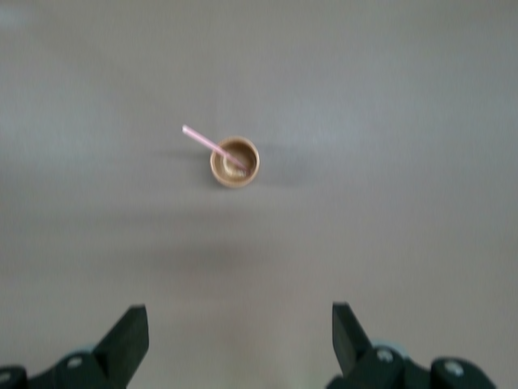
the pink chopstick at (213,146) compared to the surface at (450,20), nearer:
The pink chopstick at (213,146).
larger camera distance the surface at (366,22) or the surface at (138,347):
The surface at (366,22).
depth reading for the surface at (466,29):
604 millimeters.
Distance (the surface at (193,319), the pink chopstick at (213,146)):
399 millimeters.
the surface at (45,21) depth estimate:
620 millimeters.
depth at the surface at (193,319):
681 millimeters.
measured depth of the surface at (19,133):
646 millimeters.
